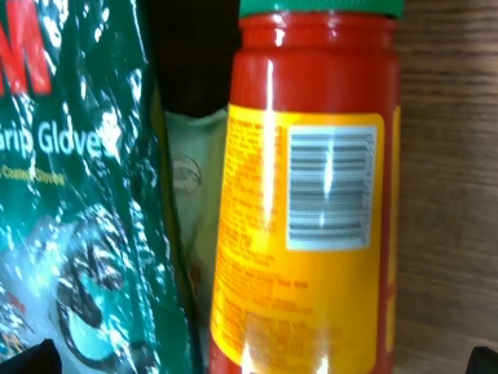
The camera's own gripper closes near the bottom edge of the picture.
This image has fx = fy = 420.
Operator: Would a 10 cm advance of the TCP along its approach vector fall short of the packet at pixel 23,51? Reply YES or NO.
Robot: NO.
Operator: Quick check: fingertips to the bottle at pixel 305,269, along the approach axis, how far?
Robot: The bottle at pixel 305,269 is 1.8 cm ahead.
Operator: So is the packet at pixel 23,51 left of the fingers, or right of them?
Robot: Should be left.
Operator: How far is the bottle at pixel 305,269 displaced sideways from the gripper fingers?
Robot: About 1.1 cm to the right, I think.
